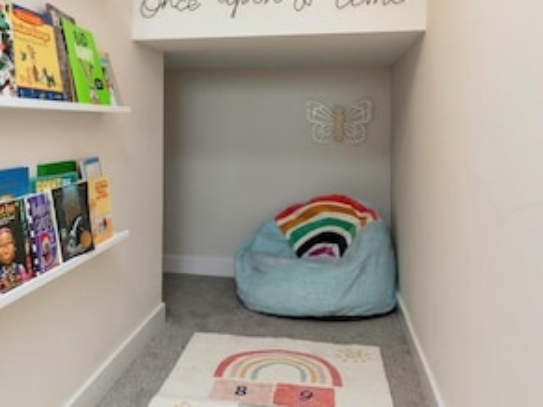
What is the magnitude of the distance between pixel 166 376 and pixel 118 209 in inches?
27.5

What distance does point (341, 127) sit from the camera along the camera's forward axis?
12.9ft

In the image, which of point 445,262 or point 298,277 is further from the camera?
point 298,277

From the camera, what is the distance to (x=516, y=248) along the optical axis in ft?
4.10

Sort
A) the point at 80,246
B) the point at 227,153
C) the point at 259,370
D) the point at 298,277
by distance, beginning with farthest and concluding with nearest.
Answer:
the point at 227,153 → the point at 298,277 → the point at 259,370 → the point at 80,246

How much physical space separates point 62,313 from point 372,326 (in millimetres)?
1779

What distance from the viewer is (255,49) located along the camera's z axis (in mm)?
2873

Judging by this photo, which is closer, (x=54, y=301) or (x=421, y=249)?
(x=54, y=301)

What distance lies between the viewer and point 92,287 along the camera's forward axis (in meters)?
2.12

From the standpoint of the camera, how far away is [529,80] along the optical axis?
3.68 feet

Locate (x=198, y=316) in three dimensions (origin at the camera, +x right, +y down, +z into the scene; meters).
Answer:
(-0.40, 0.59, 3.23)

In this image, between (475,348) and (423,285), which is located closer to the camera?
(475,348)

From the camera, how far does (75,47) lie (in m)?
1.73

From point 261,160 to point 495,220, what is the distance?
2697 millimetres

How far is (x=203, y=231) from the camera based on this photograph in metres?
4.10

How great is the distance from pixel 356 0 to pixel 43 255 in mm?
1573

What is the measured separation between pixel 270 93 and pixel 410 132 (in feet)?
4.17

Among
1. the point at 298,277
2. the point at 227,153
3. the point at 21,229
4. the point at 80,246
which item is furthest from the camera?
the point at 227,153

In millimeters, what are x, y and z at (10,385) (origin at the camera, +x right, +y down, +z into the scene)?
(-696, 480, 1576)

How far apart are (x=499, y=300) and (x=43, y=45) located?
1277 mm

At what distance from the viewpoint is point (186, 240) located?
4.12m

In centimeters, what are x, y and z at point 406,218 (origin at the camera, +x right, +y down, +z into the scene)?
(66, 6, 315)

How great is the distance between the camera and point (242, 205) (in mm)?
4064
